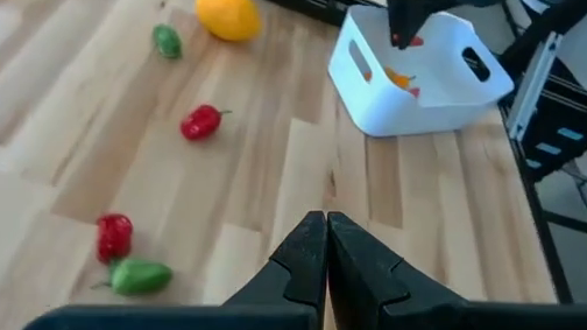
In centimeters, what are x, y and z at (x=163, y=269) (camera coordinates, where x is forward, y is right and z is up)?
(26.2, -9.0, -7.3)

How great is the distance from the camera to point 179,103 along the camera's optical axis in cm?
37.6

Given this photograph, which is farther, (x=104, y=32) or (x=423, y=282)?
(x=104, y=32)

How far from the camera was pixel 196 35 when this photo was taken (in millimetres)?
439

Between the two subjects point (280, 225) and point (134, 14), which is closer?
point (280, 225)

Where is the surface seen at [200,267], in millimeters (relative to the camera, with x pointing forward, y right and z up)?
(293, -72, -80)

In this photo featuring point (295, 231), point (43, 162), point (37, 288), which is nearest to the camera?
point (295, 231)

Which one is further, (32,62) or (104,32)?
(104,32)

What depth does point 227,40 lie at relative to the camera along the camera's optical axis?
0.451 meters

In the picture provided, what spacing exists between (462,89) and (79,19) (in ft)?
1.534

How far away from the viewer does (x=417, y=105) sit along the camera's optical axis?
1.274 feet

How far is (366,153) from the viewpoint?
1.381ft

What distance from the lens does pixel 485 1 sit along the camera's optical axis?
0.350 meters

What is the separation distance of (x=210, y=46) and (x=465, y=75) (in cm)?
33.6

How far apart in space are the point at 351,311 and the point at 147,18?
44.1 cm

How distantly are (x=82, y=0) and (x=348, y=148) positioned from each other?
13.15 inches

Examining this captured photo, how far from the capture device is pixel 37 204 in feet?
0.915

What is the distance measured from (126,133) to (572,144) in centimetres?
71.0

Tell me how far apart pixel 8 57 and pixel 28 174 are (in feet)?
0.422

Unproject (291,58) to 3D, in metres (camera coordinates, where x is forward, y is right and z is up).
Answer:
(0.471, -0.002, 0.132)

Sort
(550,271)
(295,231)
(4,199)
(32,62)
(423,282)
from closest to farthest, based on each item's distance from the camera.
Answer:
(423,282), (295,231), (4,199), (32,62), (550,271)

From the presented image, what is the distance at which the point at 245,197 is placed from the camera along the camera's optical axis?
0.341 m

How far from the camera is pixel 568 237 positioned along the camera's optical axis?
1625mm
